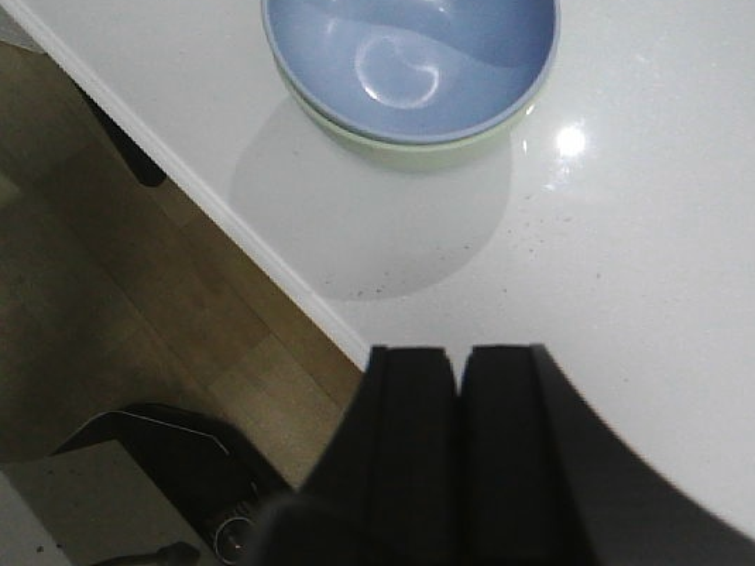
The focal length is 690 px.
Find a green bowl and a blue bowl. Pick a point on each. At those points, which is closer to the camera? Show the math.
Green bowl: pixel (418, 151), depth ~ 30.4 cm
Blue bowl: pixel (409, 9), depth ~ 37.8 cm
Comparison: 30.4 < 37.8
Answer: green bowl
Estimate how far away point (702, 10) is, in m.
0.425
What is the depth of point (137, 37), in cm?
39.5
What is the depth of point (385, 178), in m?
0.365
